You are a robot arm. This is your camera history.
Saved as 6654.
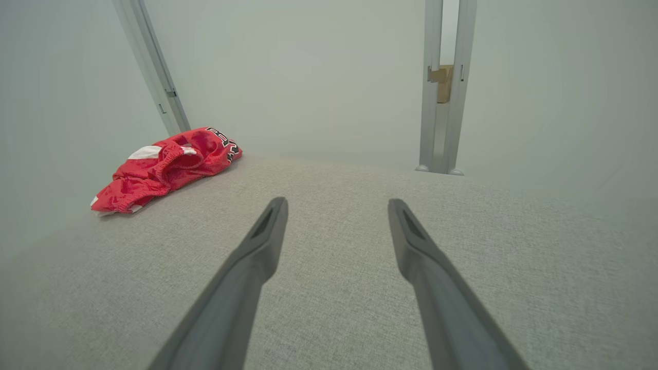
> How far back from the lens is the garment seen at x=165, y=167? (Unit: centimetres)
44.3
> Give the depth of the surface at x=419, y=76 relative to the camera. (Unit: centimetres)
62.2
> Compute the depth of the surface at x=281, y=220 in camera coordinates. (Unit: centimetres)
9.7
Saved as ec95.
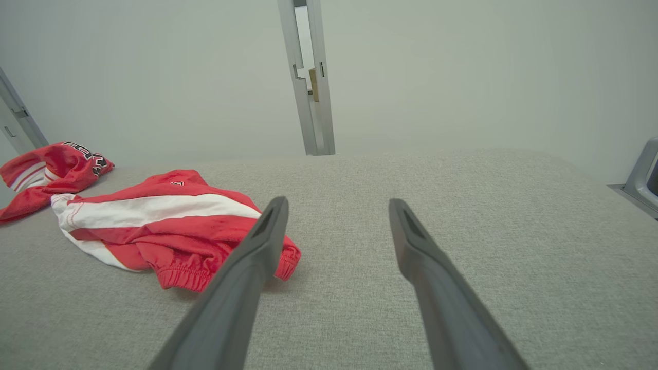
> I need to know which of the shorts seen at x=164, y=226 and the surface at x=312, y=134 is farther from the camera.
surface at x=312, y=134
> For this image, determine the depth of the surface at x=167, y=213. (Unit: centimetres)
27.7
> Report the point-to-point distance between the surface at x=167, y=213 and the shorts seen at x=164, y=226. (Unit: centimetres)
2.4
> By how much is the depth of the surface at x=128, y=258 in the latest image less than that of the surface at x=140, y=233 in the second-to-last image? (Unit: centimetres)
11.0
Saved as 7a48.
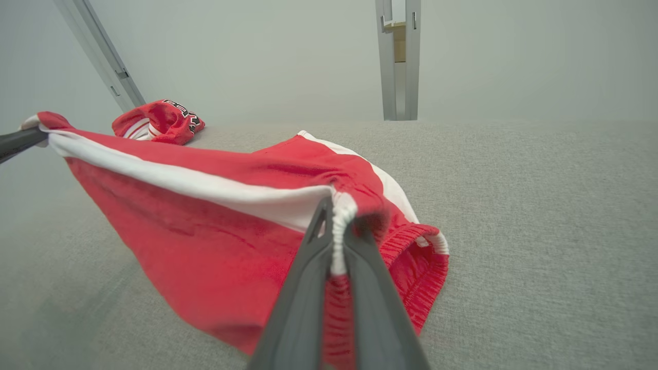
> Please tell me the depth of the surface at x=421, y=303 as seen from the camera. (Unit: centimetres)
17.7
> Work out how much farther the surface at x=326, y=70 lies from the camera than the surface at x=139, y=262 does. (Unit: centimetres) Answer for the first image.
39.8
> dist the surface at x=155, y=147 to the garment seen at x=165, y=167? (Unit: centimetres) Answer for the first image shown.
8.8
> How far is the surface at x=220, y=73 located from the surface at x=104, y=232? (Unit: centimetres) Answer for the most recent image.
66.3
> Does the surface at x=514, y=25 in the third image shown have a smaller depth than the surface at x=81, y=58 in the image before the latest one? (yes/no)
Yes.
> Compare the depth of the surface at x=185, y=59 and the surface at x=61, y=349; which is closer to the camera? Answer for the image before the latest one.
surface at x=61, y=349
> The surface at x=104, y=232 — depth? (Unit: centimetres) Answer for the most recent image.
32.3
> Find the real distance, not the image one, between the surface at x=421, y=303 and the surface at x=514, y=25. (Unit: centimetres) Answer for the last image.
64.3
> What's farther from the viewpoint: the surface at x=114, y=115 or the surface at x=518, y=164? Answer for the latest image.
surface at x=114, y=115
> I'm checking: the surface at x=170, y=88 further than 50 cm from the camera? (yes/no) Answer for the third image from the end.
Yes.
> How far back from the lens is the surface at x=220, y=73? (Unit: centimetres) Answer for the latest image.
82.8
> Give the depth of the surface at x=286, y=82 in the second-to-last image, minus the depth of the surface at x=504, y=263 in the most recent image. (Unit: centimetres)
51.4
